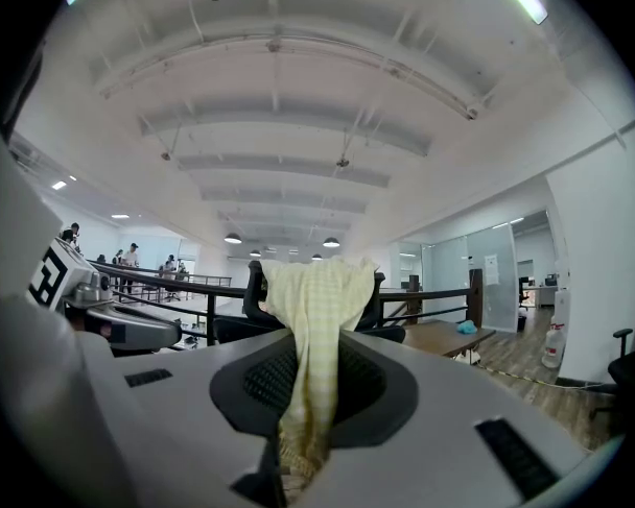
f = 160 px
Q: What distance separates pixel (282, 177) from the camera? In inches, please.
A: 147.5 in
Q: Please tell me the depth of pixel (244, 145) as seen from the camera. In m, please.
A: 2.752 m
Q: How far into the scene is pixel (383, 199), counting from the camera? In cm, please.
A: 406.5 cm
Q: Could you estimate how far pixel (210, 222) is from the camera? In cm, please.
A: 520.1 cm
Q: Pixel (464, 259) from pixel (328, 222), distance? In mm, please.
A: 4437 mm
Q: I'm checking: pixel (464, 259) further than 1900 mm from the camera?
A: yes
